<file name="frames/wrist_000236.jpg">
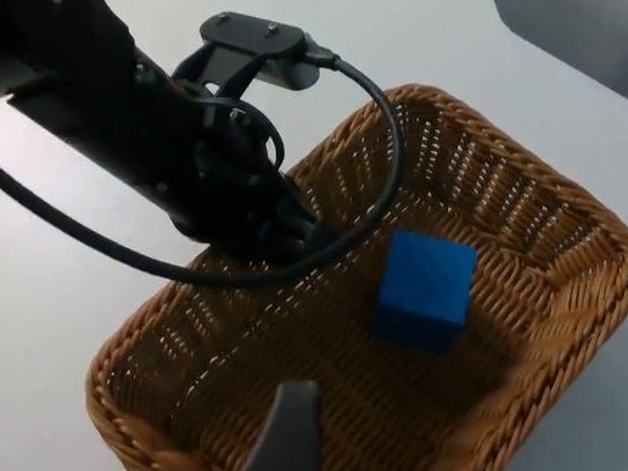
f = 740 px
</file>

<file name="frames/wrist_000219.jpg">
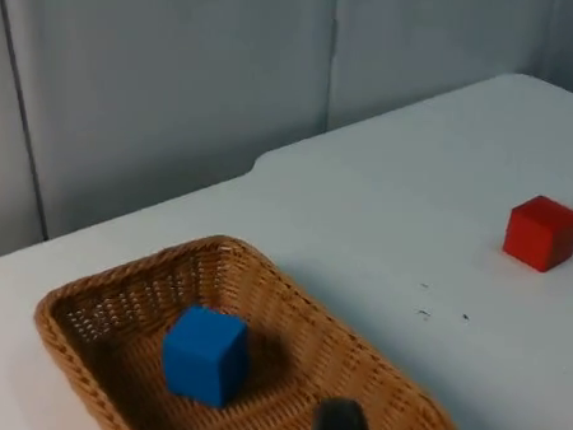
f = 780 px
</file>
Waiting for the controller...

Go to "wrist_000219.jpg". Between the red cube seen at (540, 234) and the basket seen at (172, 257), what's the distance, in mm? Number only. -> 356
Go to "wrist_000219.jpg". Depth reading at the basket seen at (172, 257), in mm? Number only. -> 663
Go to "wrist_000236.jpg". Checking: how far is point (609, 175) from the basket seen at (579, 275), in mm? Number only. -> 122
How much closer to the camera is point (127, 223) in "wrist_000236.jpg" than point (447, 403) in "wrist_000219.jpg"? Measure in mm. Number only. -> 101
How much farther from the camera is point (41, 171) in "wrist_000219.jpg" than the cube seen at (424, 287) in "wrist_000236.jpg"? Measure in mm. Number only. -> 383
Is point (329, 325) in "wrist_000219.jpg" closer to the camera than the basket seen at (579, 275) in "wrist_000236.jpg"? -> No.
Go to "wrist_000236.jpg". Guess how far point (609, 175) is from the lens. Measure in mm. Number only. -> 557
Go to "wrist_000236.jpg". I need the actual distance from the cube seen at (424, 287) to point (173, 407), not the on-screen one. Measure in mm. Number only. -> 164
